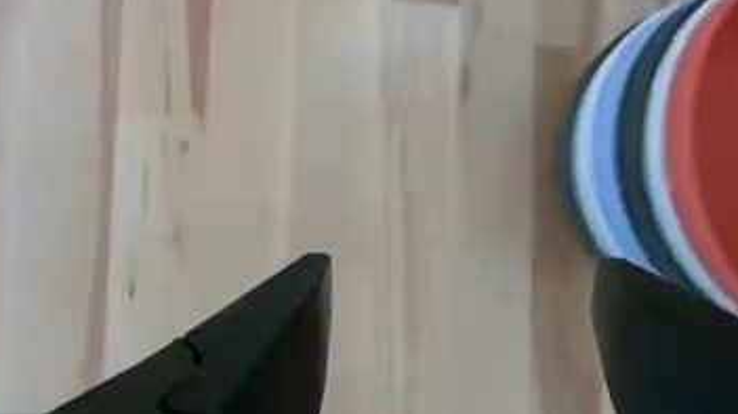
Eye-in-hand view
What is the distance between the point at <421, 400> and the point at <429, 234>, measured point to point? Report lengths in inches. approx 3.5 in
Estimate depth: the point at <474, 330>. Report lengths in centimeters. About 37.8 cm from the camera.
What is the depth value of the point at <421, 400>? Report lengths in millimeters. 374 mm or so.
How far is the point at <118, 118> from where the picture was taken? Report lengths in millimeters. Maybe 354 mm.
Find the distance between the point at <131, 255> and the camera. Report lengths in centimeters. Somewhere near 35.4 cm.
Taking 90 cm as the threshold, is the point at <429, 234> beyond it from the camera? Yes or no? No
